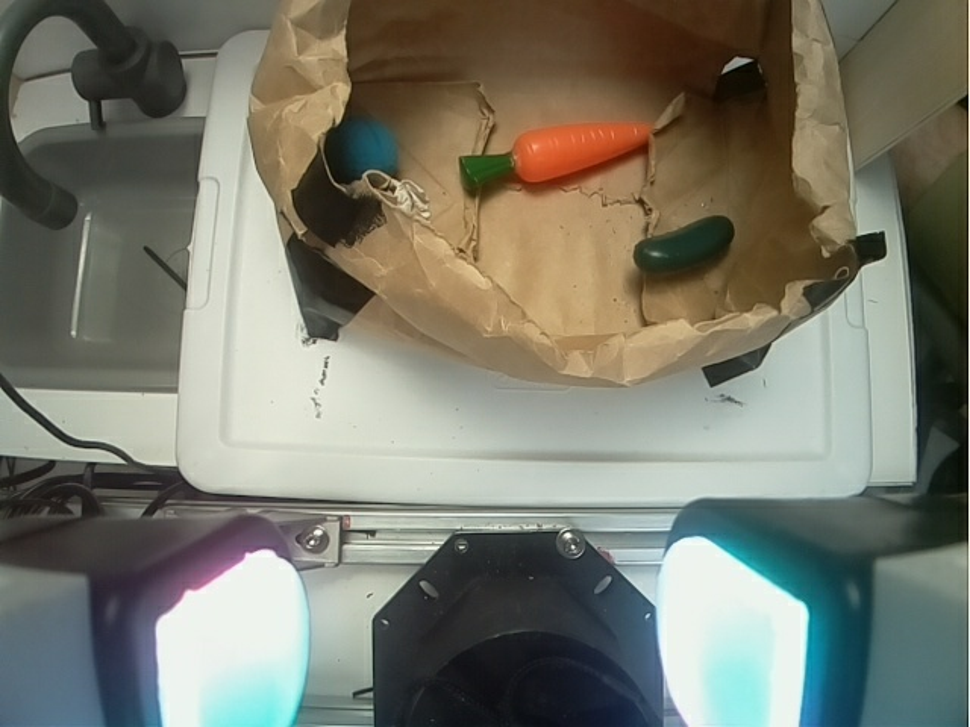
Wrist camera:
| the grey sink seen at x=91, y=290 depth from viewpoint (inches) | 13.6 |
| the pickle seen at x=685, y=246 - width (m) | 0.023 |
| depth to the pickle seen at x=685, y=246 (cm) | 25.8 |
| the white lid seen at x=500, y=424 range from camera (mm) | 276 |
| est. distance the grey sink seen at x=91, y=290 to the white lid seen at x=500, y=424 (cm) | 31.1 |
